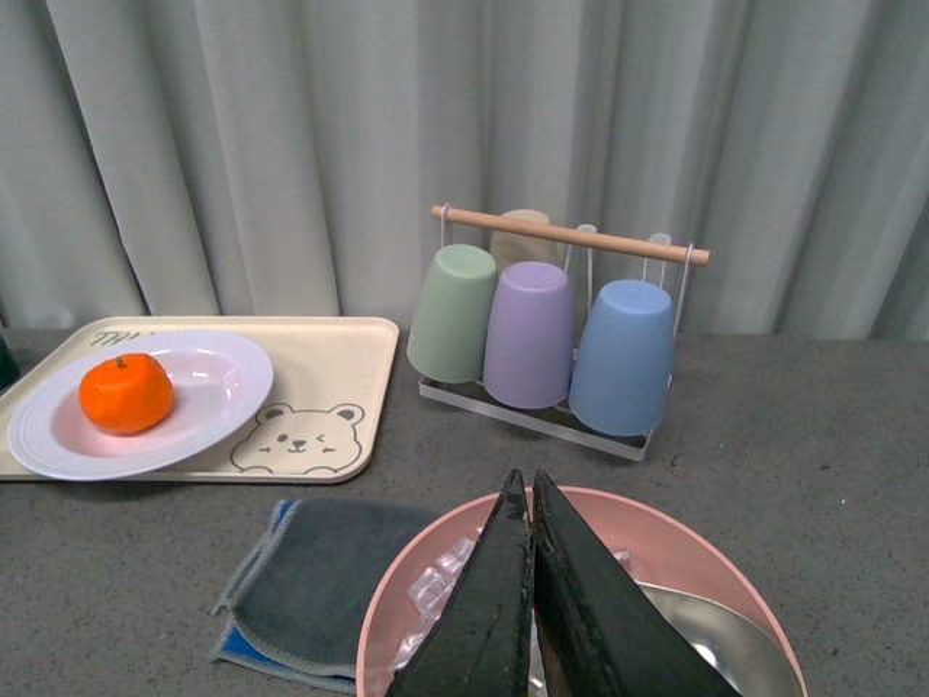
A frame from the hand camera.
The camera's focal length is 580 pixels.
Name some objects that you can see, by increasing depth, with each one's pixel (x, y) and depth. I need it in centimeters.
1. silver metal spoon: [738, 648]; 25.9 cm
2. clear plastic ice cube: [430, 591]; 31.3 cm
3. pink bowl: [665, 552]; 32.6 cm
4. dark gray cloth: [301, 597]; 38.6 cm
5. blue cup: [620, 378]; 43.5 cm
6. purple cup: [529, 352]; 46.3 cm
7. green cup: [447, 336]; 50.0 cm
8. orange fruit: [124, 394]; 50.9 cm
9. cup drying rack: [558, 421]; 53.2 cm
10. beige cup: [508, 249]; 55.8 cm
11. beige bear tray: [318, 420]; 56.0 cm
12. white plate: [221, 379]; 60.3 cm
13. green cup: [9, 372]; 62.2 cm

